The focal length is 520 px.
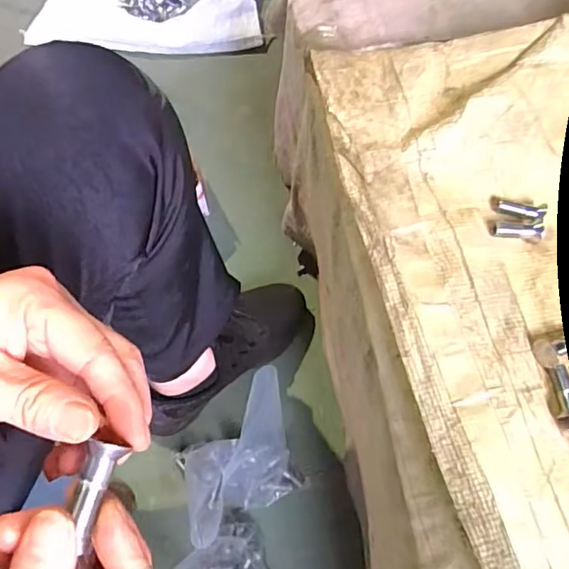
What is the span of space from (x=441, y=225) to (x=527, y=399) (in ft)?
0.433

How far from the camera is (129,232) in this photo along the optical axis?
31.8 cm

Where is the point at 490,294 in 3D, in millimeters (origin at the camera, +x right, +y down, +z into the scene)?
(145, 7, 368)

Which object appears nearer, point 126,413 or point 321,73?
point 126,413

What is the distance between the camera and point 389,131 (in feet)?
1.339

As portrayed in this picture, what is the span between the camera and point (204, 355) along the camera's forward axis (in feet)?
1.777

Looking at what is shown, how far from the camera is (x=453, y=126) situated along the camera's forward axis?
1.317 ft

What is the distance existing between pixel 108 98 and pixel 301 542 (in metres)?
0.485

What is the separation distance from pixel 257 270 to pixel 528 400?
1.491ft

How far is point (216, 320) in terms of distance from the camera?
1.706 ft

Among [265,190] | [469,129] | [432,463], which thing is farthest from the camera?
[265,190]

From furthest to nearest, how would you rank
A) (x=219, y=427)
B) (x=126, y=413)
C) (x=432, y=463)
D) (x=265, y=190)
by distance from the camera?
1. (x=265, y=190)
2. (x=219, y=427)
3. (x=432, y=463)
4. (x=126, y=413)

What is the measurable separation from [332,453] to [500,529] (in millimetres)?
321

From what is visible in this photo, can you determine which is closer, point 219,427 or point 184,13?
point 219,427

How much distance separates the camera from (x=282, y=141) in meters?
0.674

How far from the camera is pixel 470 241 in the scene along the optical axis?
14.98 inches

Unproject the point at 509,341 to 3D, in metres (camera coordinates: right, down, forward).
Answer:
(0.153, 0.039, 0.355)

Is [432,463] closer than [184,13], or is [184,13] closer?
[432,463]

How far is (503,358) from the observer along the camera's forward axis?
34.8 centimetres

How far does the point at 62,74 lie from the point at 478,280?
297 mm

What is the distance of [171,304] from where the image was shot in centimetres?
41.7

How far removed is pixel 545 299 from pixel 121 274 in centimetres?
29.8

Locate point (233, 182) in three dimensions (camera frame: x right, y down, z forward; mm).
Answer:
(-85, -169, 867)
